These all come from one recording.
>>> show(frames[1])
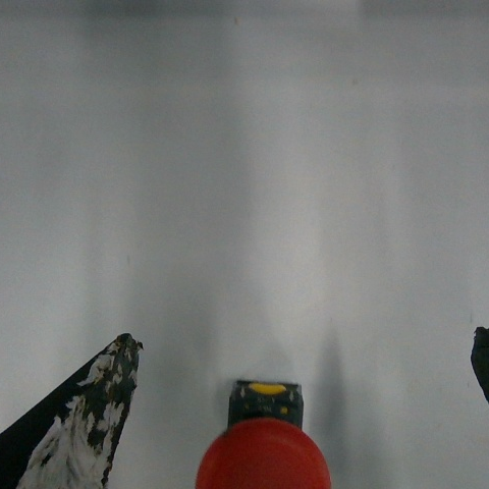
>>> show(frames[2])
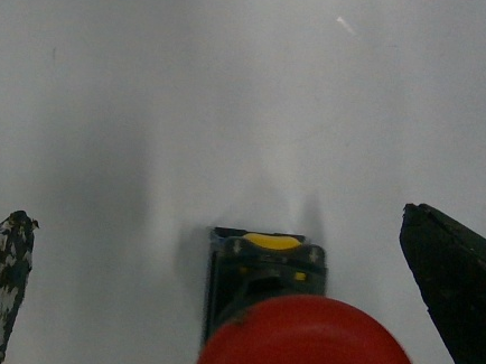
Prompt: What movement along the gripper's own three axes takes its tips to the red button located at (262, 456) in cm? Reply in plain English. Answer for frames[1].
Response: 1.1 cm to the left, 2.8 cm down and 1.1 cm back, gripper frame.

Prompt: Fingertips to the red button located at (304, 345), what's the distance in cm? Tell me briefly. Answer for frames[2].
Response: Approximately 3.8 cm.

